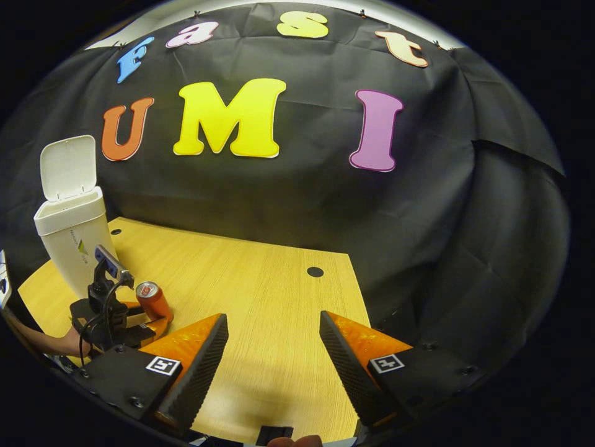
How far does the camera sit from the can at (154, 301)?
27.7 centimeters.

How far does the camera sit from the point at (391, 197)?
61.3 centimeters.

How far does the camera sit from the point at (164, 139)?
52.0 centimeters.

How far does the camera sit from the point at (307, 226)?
67.8 centimeters.

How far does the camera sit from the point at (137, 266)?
46.2 centimeters.

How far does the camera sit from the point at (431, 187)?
59.0 centimeters.

